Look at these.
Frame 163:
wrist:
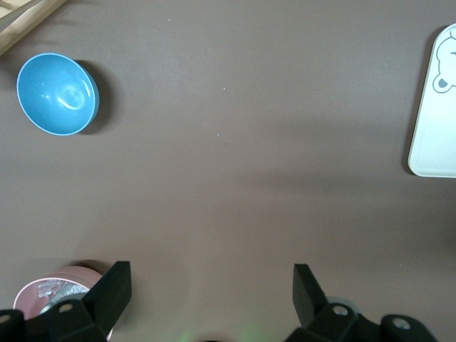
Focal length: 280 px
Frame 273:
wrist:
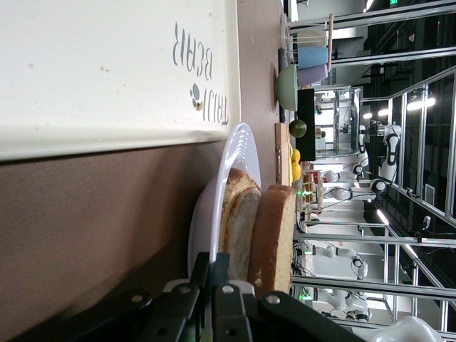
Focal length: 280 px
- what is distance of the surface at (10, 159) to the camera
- 3.3 inches
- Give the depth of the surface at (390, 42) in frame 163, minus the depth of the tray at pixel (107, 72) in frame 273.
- 14.0 inches
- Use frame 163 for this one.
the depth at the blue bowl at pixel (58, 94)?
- 19.8 inches
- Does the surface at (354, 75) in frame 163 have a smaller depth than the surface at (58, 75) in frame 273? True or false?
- False
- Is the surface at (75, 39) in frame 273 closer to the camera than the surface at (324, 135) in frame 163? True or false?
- True
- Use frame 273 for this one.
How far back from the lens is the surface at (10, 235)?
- 3.4 inches
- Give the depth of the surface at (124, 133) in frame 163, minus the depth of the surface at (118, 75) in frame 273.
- 15.9 inches
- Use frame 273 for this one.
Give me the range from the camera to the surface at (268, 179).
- 25.3 inches
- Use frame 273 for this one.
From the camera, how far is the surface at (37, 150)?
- 3.6 inches
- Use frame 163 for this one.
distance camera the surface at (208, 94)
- 20.2 inches
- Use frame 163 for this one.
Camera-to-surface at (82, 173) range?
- 22.1 inches
